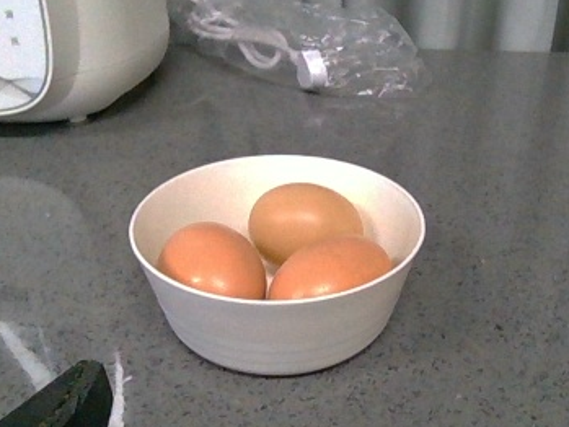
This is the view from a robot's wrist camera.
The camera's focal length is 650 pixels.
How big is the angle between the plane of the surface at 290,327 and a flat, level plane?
75°
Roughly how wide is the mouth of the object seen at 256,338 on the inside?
112 mm
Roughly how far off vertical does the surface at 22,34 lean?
0°
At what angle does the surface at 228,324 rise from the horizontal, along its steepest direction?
75°
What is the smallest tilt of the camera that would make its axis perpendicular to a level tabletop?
61°
